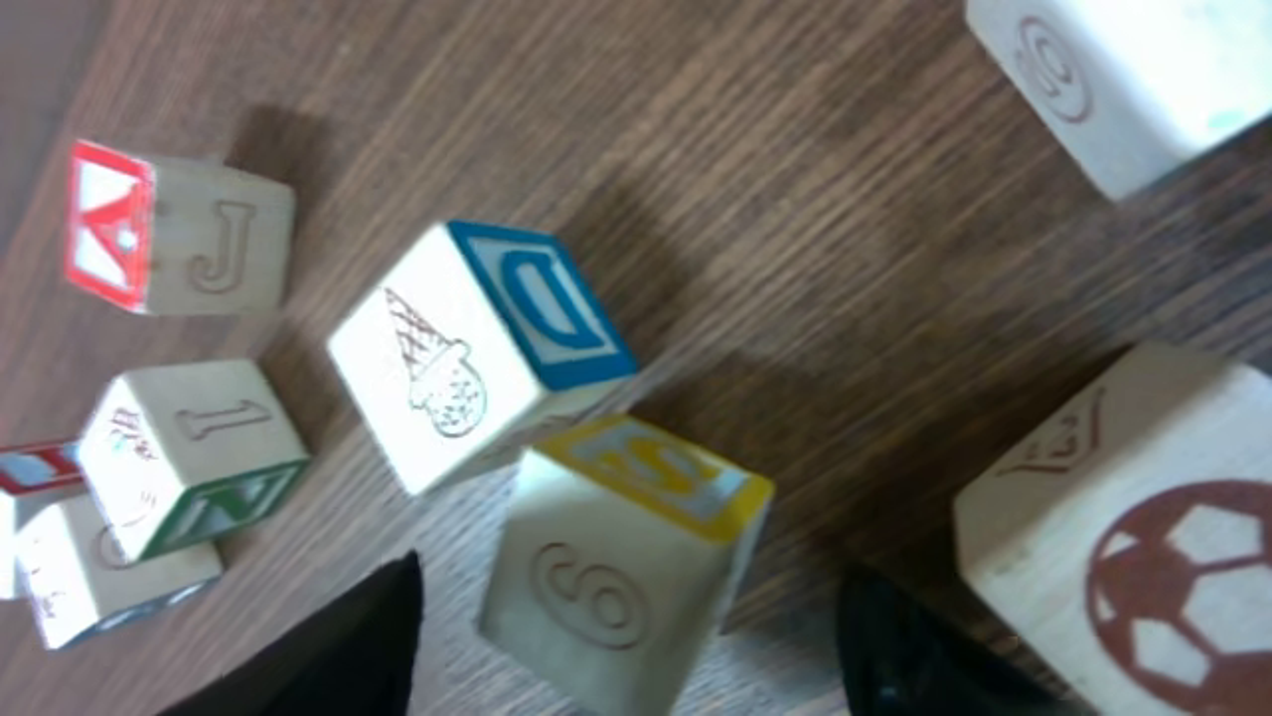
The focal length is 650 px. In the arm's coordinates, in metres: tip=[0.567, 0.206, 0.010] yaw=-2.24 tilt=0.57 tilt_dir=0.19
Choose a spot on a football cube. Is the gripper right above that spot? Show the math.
Football cube: at (1133, 537)
Spot straight below the gripper: (628, 593)
Offset right in the image ≈ 0.057 m
Offset up in the image ≈ 0.021 m
Image right, in the arm's axes = (cos(yaw), sin(yaw)) = (cos(-2.24), sin(-2.24)) = (-0.620, -0.784)
Image up, in the arm's axes = (-sin(yaw), cos(yaw)) = (0.784, -0.620)
Move = offset right * image right + offset up * image up = 0.057 * (-0.620, -0.784) + 0.021 * (0.784, -0.620) = (-0.019, -0.058) m
Goal = tip + move = (0.567, 0.206) + (-0.019, -0.058) = (0.548, 0.148) m
Length of the move = sqrt((-0.019)^2 + (-0.058)^2) = 0.061 m
Lined up (within 0.02 m)? 0.061 >= 0.02, so no
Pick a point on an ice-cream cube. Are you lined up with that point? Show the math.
Ice-cream cube: at (477, 349)
Spot straight below the gripper: (628, 593)
Offset right in the image ≈ -0.017 m
Offset up in the image ≈ 0.036 m
Image right, in the arm's axes = (cos(yaw), sin(yaw)) = (cos(-2.24), sin(-2.24)) = (-0.620, -0.784)
Image up, in the arm's axes = (-sin(yaw), cos(yaw)) = (0.784, -0.620)
Move = offset right * image right + offset up * image up = -0.017 * (-0.620, -0.784) + 0.036 * (0.784, -0.620) = (0.039, -0.009) m
Goal = tip + move = (0.567, 0.206) + (0.039, -0.009) = (0.606, 0.197) m
Length of the move = sqrt(0.039^2 + (-0.009)^2) = 0.040 m
Lined up (within 0.02 m)? 0.040 >= 0.02, so no
